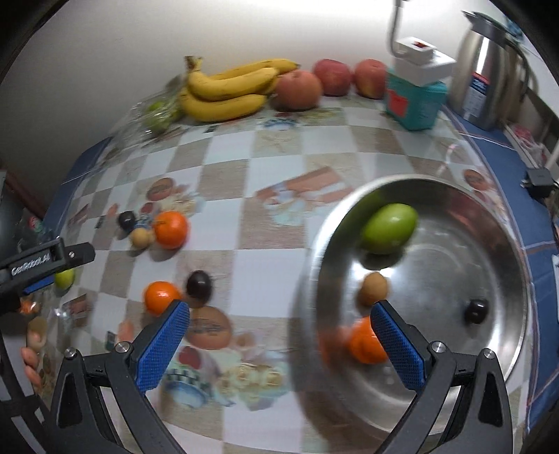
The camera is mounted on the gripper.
Okay, the spot at pixel (222, 328) versus the spot at pixel (116, 298): which one's closer to the camera?

The spot at pixel (222, 328).

Tell me the distance between the camera and the spot at pixel (263, 412).

Roughly 5.2 inches.

How far is it from the spot at pixel (222, 328) over to the spot at pixel (263, 412)?

Roughly 3.2 inches.

Depth reading at the spot at pixel (109, 323)?

Roughly 7.2 inches.

Please report the distance between the lens and the spot at pixel (433, 148).

Roughly 8.9 inches.

Looking at this photo, what's the depth of the spot at pixel (333, 219)?

Roughly 6.4 inches.

From this vantage point, how far off is the spot at pixel (226, 371)?

Roughly 5.9 inches.

How much distance lies between the spot at pixel (116, 298) and the spot at pixel (433, 148), point to point?

Roughly 18.3 inches.

